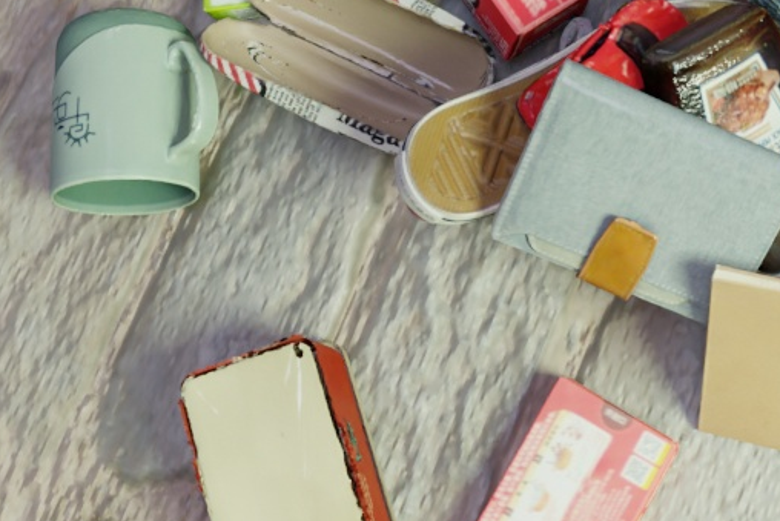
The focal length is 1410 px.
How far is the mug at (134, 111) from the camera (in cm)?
81.8
